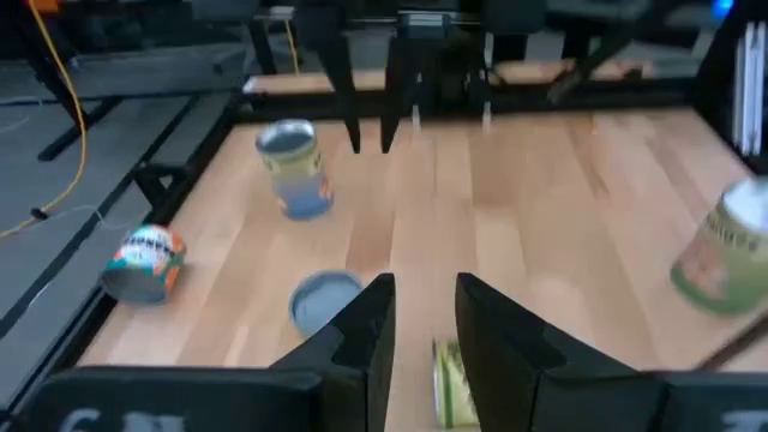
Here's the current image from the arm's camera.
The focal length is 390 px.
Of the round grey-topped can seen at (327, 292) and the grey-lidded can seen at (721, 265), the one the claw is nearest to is the round grey-topped can.
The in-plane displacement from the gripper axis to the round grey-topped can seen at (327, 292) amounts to 2.5 inches to the left and 4.7 inches down.
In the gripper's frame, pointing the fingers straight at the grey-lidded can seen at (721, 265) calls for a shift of 10.3 inches to the right and 3.4 inches down.
